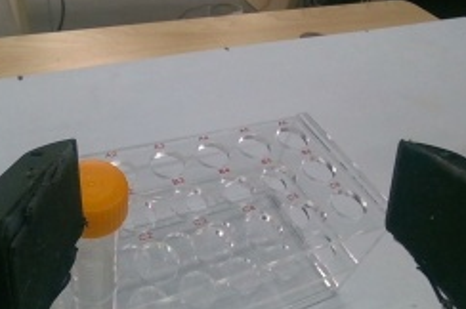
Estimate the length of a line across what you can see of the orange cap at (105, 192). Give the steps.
Real size ≈ 2.0 cm
Opposite edges: (105, 163), (105, 233)
Size in the image = 233 − 163 = 70 px
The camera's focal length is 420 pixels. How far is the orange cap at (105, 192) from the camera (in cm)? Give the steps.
Distance from the camera = focal length × real size / size in the image = 420 × 2.0 / 70 = 12.0 cm
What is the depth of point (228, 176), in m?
0.20
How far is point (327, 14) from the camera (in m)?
0.58
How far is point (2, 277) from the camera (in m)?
0.06
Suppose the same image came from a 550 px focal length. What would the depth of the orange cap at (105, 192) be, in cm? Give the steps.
Distance from the camera = focal length × real size / size in the image = 550 × 2.0 / 70 = 15.7 cm
